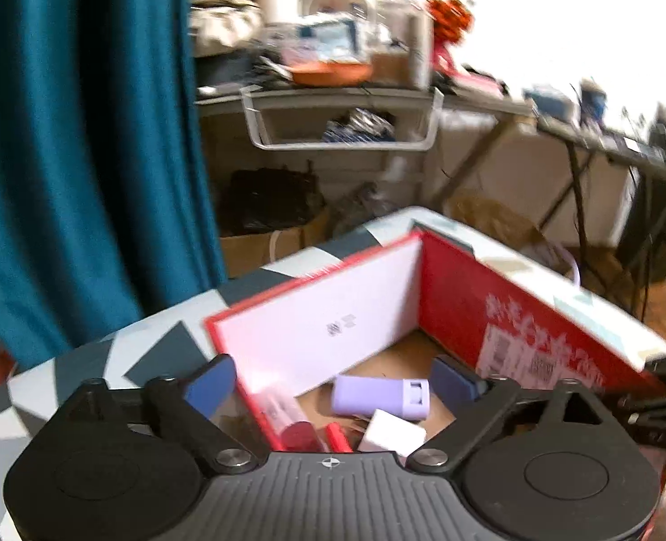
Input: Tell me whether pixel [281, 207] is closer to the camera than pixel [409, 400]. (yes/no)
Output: no
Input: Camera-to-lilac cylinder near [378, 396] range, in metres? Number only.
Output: 0.269
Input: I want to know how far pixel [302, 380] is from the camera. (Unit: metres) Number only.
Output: 0.287
